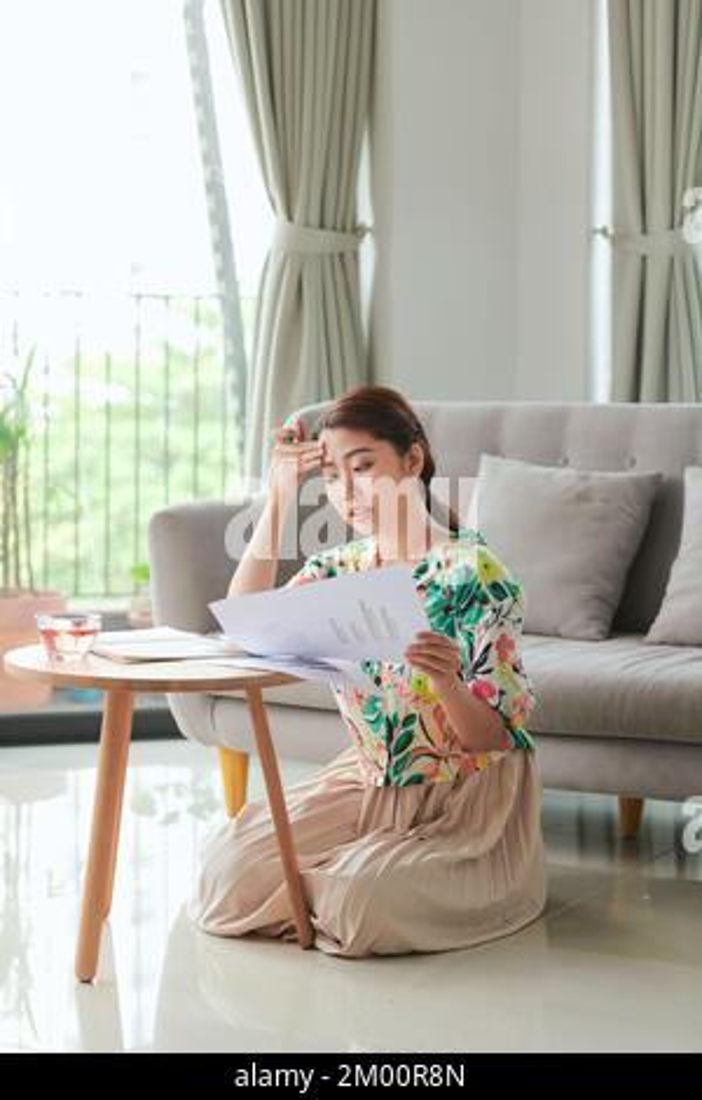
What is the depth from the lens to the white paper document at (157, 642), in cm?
284.8
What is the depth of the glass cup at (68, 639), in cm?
275.0
